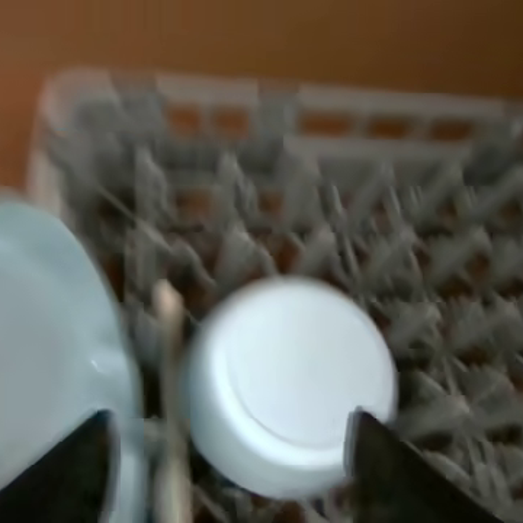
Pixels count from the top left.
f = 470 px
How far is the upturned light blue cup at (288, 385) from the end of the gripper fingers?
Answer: about 5.5 in
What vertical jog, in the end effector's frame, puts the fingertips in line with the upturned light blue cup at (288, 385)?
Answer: down: 3.1 in
